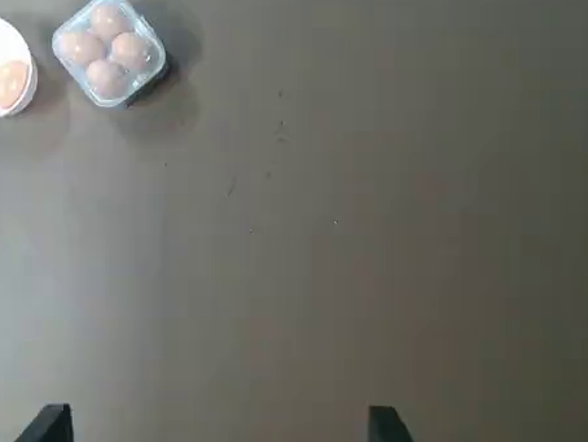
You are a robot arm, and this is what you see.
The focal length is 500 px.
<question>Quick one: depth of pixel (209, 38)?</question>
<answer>59.9 cm</answer>
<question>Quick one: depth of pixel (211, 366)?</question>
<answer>60.9 cm</answer>
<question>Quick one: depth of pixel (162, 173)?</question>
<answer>59.8 cm</answer>
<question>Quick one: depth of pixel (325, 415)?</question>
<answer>62.3 cm</answer>
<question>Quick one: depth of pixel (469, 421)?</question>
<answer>63.8 cm</answer>
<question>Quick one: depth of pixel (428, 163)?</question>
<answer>62.5 cm</answer>
